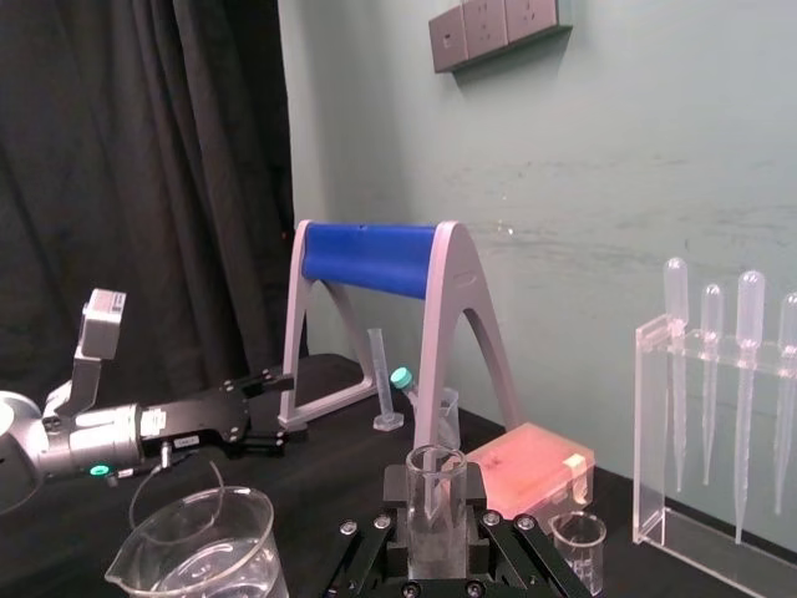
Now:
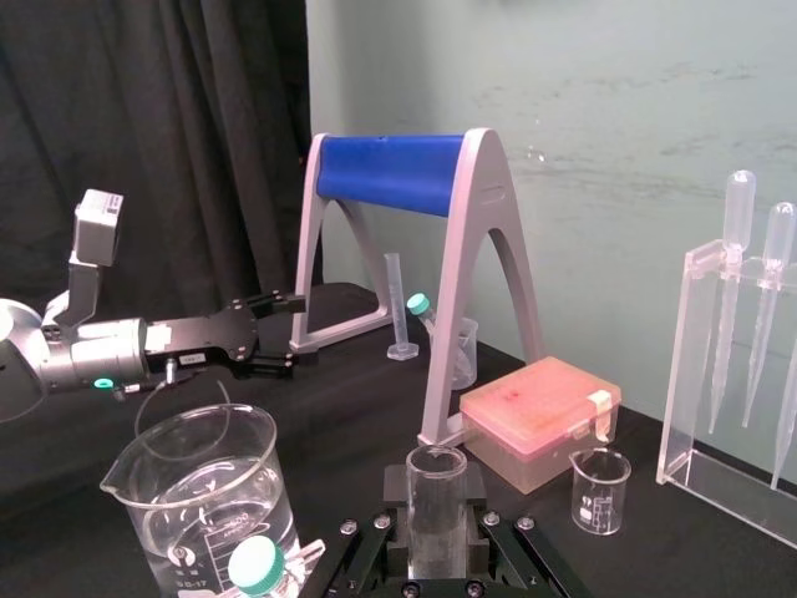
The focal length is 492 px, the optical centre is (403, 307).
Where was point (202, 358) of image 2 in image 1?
[196, 440]
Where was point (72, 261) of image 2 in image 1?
[77, 355]
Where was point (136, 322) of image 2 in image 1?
[132, 408]
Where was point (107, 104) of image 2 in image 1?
[99, 190]
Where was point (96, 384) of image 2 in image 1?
[92, 471]
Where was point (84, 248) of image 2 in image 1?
[89, 344]
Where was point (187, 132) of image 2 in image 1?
[175, 215]
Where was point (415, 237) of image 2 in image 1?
[396, 305]
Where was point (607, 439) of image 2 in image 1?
[585, 501]
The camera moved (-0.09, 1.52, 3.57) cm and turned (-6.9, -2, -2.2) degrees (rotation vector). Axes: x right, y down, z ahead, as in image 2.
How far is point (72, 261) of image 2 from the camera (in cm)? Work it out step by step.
In image 1: (77, 355)
Lens distortion: small
With the camera's turn undone = (77, 355) rotated by (6.9, 2, 2.2) degrees = (102, 283)
Shift in x = 102 - 72 = 30 px
Pixels from centre = 102 - 403 = -301 px
Depth = (focal length * move right - pixels from centre * move ahead) / shift = (492 * (-0.09) - (-301) * 3.57) / 30 = (-44.28 - (-1074.57)) / 30 = 1030.29 / 30 = 34.3 cm
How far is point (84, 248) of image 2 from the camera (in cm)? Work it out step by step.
In image 1: (89, 344)
Lens distortion: small
With the camera's turn undone = (89, 344) rotated by (6.9, 2, 2.2) degrees = (113, 273)
Shift in x = 113 - 84 = 29 px
Pixels from centre = 113 - 403 = -290 px
Depth = (focal length * move right - pixels from centre * move ahead) / shift = (492 * (-0.09) - (-290) * 3.57) / 29 = (-44.28 - (-1035.3)) / 29 = 991.02 / 29 = 34.2 cm
